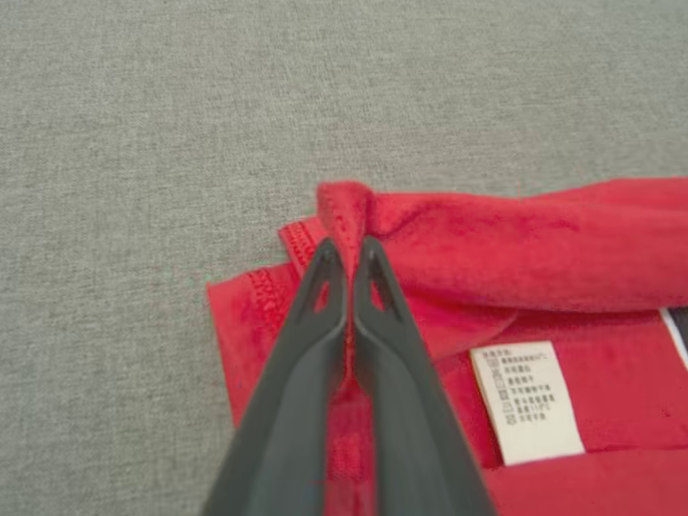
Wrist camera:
**Estimate the camera's range to point (174, 10).**
Around 213 mm.

**If I'm looking through this camera, how far away is point (428, 49)?**
Around 210 mm.

**So how far is point (486, 14) from point (568, 387)?**
Around 183 mm.

**depth from camera for point (646, 129)**
Around 198 mm.

**Depth reading at point (113, 487)?**
Around 123 mm.

